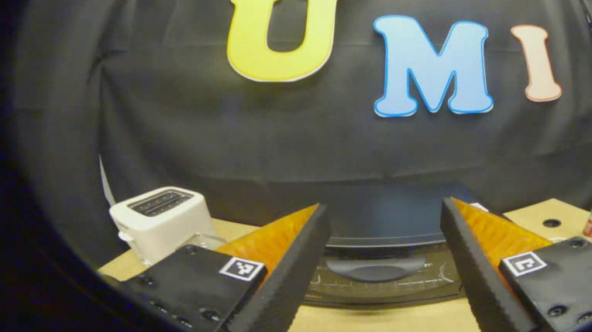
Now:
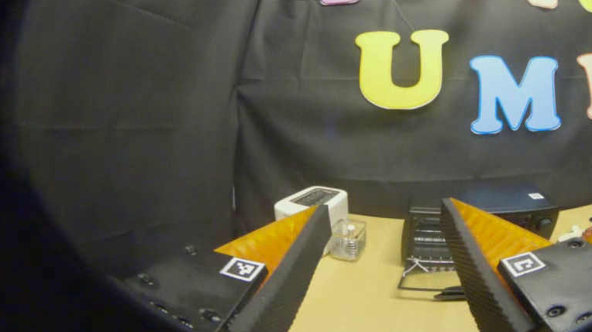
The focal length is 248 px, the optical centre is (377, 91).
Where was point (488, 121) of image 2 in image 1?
[398, 99]
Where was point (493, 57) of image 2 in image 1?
[406, 18]
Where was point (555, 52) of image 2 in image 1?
[485, 19]
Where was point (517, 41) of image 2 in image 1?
[438, 3]
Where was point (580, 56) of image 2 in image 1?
[515, 26]
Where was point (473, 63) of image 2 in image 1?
[378, 23]
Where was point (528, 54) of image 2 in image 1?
[452, 19]
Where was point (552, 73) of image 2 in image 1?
[482, 43]
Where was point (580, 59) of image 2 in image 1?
[515, 31]
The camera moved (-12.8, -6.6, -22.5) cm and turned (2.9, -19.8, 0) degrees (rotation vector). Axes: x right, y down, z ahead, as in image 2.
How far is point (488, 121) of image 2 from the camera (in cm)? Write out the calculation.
Same point in image 1: (398, 99)
Lens distortion: too large to triangulate
Depth by eye ≈ 83.3 cm
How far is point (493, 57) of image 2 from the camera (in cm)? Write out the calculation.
Same point in image 1: (406, 18)
Lens distortion: too large to triangulate
Depth by eye ≈ 88.4 cm
